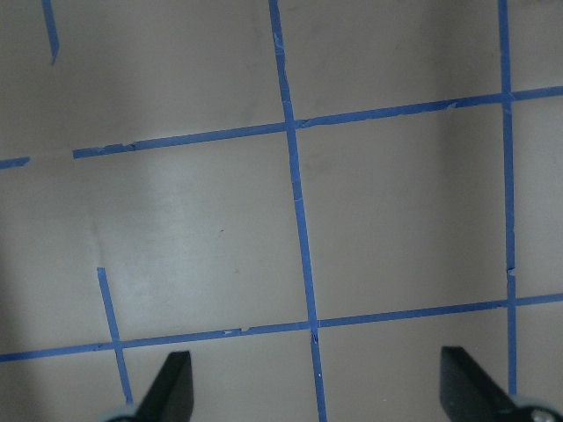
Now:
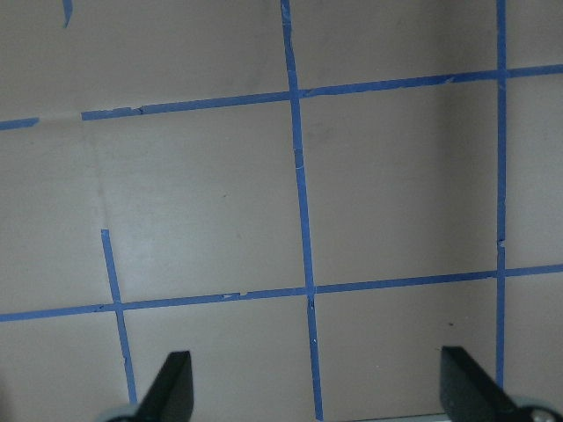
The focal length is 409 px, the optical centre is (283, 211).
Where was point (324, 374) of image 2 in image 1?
[330, 409]
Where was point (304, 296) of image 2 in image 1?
[308, 331]
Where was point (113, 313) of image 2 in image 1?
[112, 351]
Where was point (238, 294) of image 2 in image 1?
[239, 329]
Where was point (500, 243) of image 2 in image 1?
[509, 272]
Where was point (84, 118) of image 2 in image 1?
[75, 156]
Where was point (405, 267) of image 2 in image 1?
[411, 299]
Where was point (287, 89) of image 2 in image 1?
[282, 120]
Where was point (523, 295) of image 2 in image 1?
[536, 324]
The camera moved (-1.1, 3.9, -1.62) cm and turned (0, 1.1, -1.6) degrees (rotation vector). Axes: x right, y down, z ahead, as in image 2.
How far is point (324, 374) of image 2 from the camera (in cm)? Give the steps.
In image 1: (330, 409)
Lens distortion: small
Corrected for the turn = (330, 409) rotated by (0, -1.1, 1.6) degrees = (317, 410)
Parallax in y = 410 − 374 = 36 px
Pixels from centre = 410 − 211 = 199 px
Depth = (focal length × move down − pixels from centre × move ahead) ÷ parallax = (409 × 3.9 − 199 × (-1.62)) ÷ 36 = (1595.1 − (-322.38)) ÷ 36 = 1917.48 ÷ 36 = 53.3 cm
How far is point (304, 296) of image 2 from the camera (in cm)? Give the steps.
In image 1: (308, 331)
Lens distortion: small
Corrected for the turn = (308, 331) rotated by (0, -1.1, 1.6) degrees = (297, 331)
Parallax in y = 331 − 296 = 35 px
Pixels from centre = 331 − 211 = 120 px
Depth = (focal length × move down − pixels from centre × move ahead) ÷ parallax = (409 × 3.9 − 120 × (-1.62)) ÷ 35 = (1595.1 − (-194.4)) ÷ 35 = 1789.5 ÷ 35 = 51.1 cm
